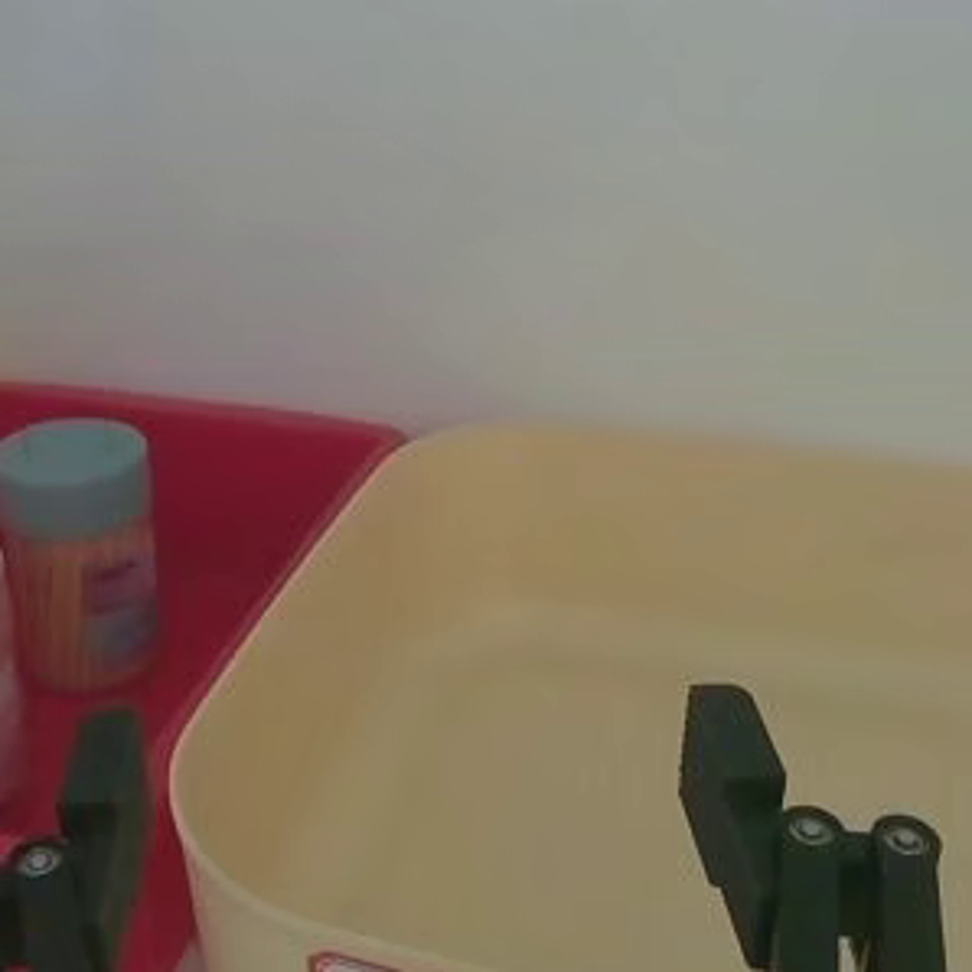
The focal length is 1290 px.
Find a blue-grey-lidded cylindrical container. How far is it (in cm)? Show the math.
Position in the image: (73, 477)
Endpoints: (64, 422), (102, 687)
Apparent size = sqrt((102 - 64)^2 + (687 - 422)^2) = 268 px
Real size ≈ 8.8 cm
Depth = focal length * real size / apparent size = 1290 * 8.8 / 268 = 42.4 cm
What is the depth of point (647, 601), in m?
0.450
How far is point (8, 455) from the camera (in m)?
0.406
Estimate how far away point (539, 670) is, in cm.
43.6
